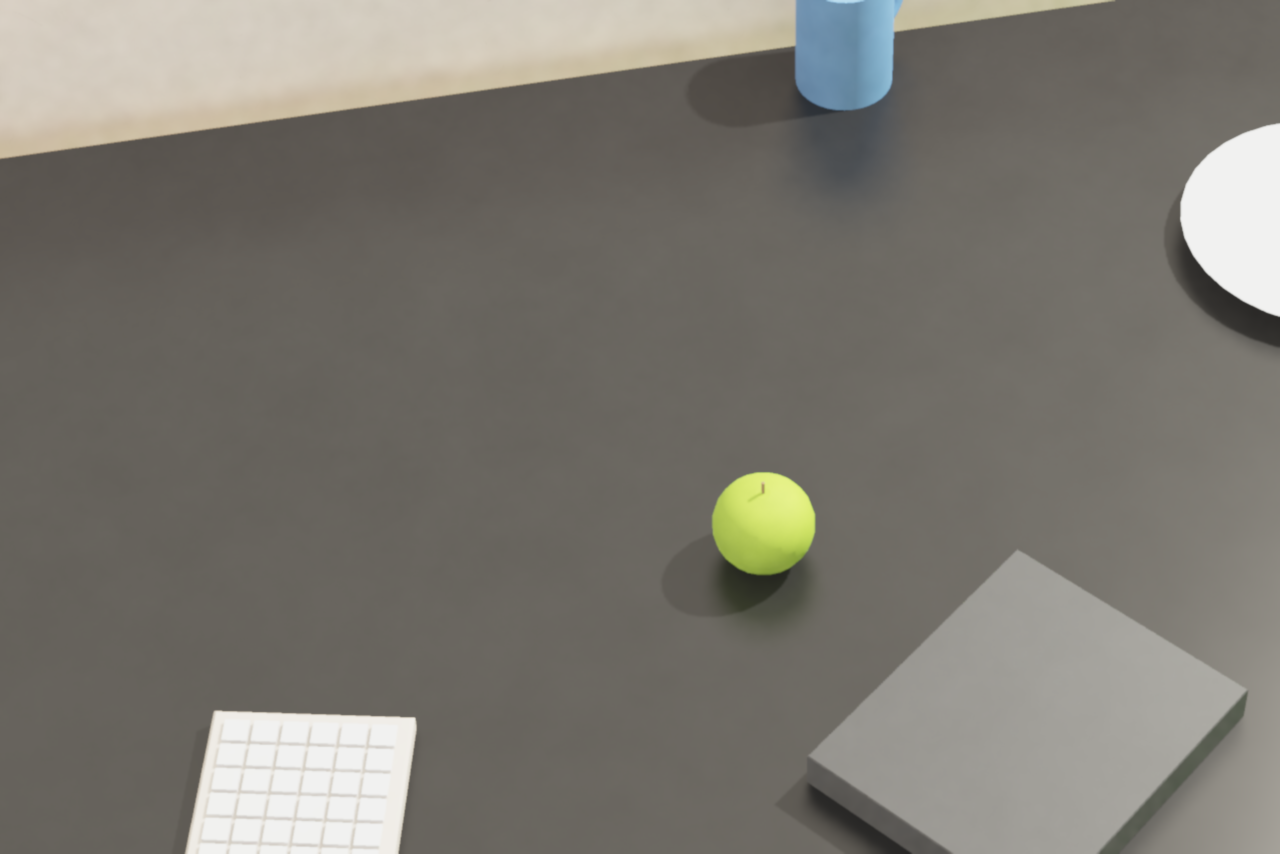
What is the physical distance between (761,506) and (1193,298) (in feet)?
1.314

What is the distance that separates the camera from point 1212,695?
1.919 m

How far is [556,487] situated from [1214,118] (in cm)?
60.8

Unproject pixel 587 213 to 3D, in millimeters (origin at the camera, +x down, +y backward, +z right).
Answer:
(-159, -2272, -39)

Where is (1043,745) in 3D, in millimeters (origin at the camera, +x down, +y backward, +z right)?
(198, -1898, 251)

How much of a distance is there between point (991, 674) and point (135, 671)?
55.7 centimetres

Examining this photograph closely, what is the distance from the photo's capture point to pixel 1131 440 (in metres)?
2.102

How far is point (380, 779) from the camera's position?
1.914m

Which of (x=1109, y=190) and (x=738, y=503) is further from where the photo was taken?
(x=1109, y=190)

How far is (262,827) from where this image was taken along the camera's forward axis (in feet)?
6.221

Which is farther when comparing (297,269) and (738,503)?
(297,269)

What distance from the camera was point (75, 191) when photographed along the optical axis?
90.93 inches

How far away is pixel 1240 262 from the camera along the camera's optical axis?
2201 mm

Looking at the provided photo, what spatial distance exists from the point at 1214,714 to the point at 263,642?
61.7 centimetres

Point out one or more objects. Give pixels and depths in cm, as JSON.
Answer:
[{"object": "box", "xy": [1027, 726], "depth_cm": 190.8}]

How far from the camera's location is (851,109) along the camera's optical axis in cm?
233.8

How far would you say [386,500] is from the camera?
6.859ft

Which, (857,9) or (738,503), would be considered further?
(857,9)
